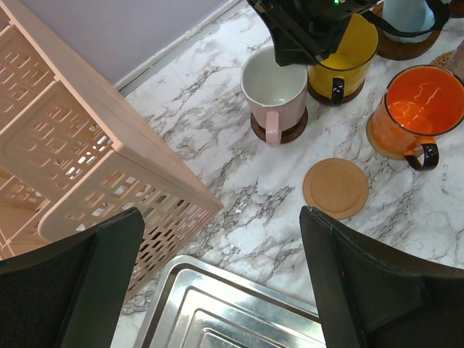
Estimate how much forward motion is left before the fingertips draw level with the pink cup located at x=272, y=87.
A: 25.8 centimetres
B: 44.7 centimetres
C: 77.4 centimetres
A: 25.8 centimetres
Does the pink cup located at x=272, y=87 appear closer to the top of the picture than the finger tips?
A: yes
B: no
A: yes
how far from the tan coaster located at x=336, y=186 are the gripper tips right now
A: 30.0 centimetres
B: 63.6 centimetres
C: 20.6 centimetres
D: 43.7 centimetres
A: 30.0 centimetres
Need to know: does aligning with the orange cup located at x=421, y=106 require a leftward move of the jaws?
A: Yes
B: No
B: No
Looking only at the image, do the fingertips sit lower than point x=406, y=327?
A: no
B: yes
A: no
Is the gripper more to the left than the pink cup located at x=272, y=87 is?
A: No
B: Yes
B: Yes
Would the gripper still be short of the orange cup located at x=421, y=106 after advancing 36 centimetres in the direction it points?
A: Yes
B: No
B: No
